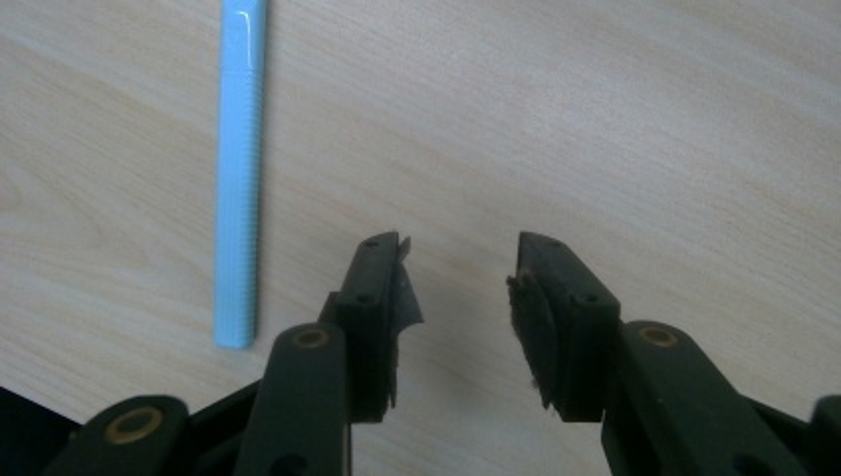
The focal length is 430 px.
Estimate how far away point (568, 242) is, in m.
0.140
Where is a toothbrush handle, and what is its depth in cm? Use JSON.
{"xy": [240, 169], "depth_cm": 13.7}
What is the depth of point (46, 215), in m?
0.151
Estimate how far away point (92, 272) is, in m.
0.153
